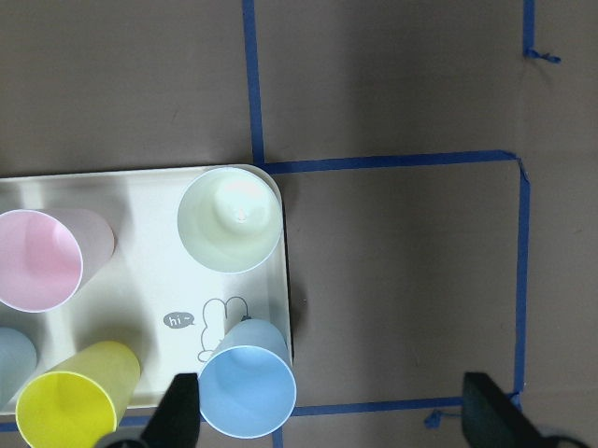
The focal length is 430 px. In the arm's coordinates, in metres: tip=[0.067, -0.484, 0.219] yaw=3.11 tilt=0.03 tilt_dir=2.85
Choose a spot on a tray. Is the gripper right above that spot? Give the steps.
Tray: at (154, 301)
Going straight down, the gripper lands at: (308, 256)
Gap right in the picture ~ -0.144 m
Gap up in the picture ~ -0.039 m
Picture right, in the arm's axes = (cos(yaw), sin(yaw)) = (cos(3.11), sin(3.11)) = (-1.000, 0.032)
Picture up, in the arm's axes = (-sin(yaw), cos(yaw)) = (-0.032, -1.000)
Move = gap right * picture right + gap up * picture up = -0.144 * (-1.000, 0.032) + (-0.039) * (-0.032, -1.000) = (0.145, 0.034) m
New position = tip + move = (0.067, -0.484) + (0.145, 0.034) = (0.212, -0.450) m
Distance to move = sqrt(0.145**2 + 0.034**2) = 0.149 m
Lined up (within 0.02 m)? 0.149 >= 0.02, so no
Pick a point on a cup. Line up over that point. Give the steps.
Cup: at (52, 247)
Going straight down, the gripper lands at: (308, 256)
Gap right in the picture ~ -0.221 m
Gap up in the picture ~ 0.017 m
Picture right, in the arm's axes = (cos(yaw), sin(yaw)) = (cos(3.11), sin(3.11)) = (-1.000, 0.032)
Picture up, in the arm's axes = (-sin(yaw), cos(yaw)) = (-0.032, -1.000)
Move = gap right * picture right + gap up * picture up = -0.221 * (-1.000, 0.032) + 0.017 * (-0.032, -1.000) = (0.220, -0.024) m
New position = tip + move = (0.067, -0.484) + (0.220, -0.024) = (0.287, -0.508) m
Distance to move = sqrt(0.220**2 + (-0.024)**2) = 0.221 m
Lined up before the move (within 0.02 m)? 0.221 >= 0.02, so no
